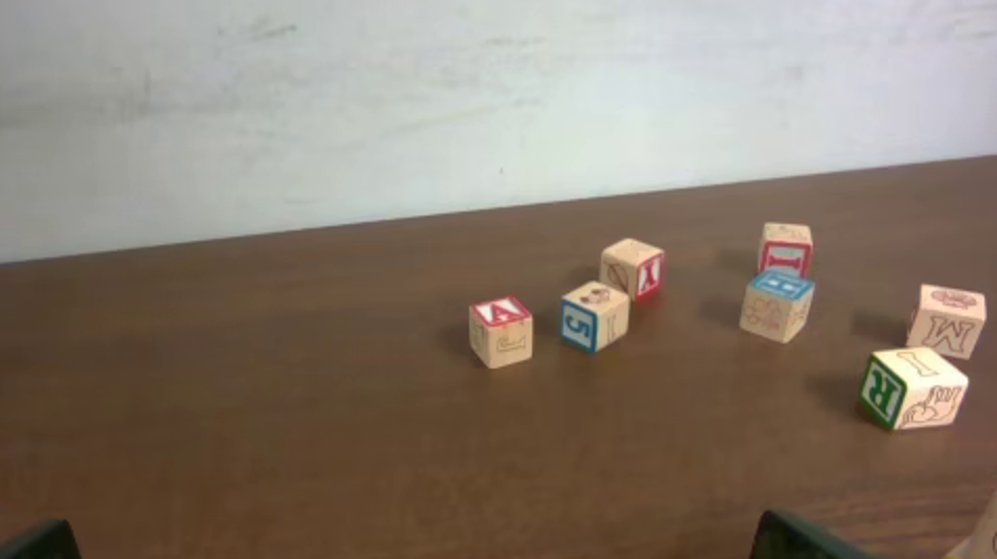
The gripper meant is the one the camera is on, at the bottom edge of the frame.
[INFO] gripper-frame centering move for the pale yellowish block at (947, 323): Right: 0.303 m and down: 0.103 m
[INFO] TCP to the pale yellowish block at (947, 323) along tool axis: 0.274 m
